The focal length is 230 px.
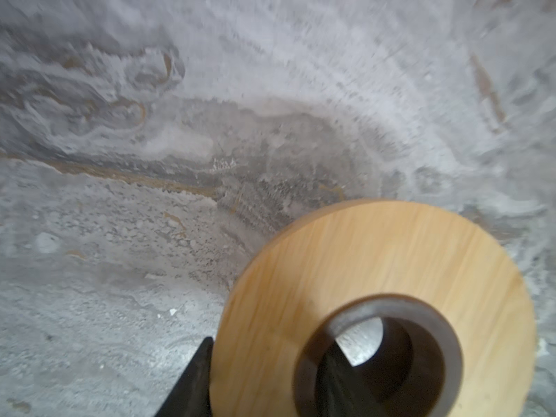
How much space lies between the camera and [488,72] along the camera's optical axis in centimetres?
15.4

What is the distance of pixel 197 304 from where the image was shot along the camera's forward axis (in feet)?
0.42

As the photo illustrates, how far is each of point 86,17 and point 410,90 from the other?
176 millimetres

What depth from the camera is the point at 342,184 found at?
14.0 cm

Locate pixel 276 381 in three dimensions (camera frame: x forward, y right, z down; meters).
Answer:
(0.079, -0.001, 0.055)

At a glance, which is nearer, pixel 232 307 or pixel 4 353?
pixel 232 307

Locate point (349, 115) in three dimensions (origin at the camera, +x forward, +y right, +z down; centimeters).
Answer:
(13.8, 4.0, -5.0)

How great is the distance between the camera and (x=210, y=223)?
12.7cm

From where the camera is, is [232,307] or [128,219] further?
[128,219]

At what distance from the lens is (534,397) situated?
17.6cm

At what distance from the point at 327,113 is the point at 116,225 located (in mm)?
128

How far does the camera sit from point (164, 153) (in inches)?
4.74

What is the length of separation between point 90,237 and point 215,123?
0.09 m

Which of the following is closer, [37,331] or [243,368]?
[243,368]

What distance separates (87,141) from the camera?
113 mm

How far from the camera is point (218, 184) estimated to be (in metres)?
0.13

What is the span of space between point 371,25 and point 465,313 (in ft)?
0.47

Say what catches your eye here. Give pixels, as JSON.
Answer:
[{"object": "pale wooden ring", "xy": [390, 260]}]
